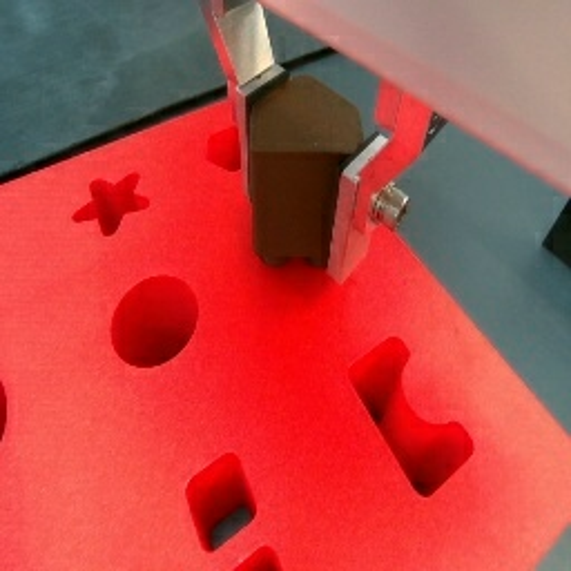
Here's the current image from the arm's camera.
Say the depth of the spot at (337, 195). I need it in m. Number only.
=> 0.116
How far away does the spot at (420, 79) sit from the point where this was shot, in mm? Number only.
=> 68
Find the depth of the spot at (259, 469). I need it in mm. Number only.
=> 113
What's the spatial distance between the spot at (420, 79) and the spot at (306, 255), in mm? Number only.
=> 78
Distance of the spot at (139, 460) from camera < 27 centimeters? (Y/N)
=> Y
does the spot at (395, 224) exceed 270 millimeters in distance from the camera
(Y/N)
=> N
